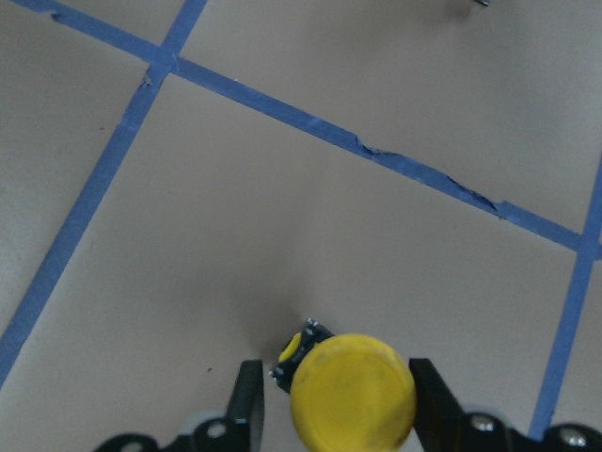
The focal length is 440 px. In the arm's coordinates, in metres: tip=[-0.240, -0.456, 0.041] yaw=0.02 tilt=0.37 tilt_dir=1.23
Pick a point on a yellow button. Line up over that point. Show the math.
Yellow button: pixel (353, 390)
Spot straight below the gripper: (335, 383)
Gap right in the image ≈ 0.001 m
Gap up in the image ≈ 0.001 m
Image right, in the arm's axes = (cos(yaw), sin(yaw)) = (cos(0.02), sin(0.02)) = (1.000, 0.020)
Image up, in the arm's axes = (-sin(yaw), cos(yaw)) = (-0.020, 1.000)
Move = gap right × image right + gap up × image up = 0.001 × (1.000, 0.020) + 0.001 × (-0.020, 1.000) = (0.001, 0.001) m
New position = tip + move = (-0.240, -0.456) + (0.001, 0.001) = (-0.239, -0.455) m
Length of the move = √(0.001² + 0.001²) = 0.001 m
Already lined up (within 0.02 m)? 0.001 < 0.02, so yes
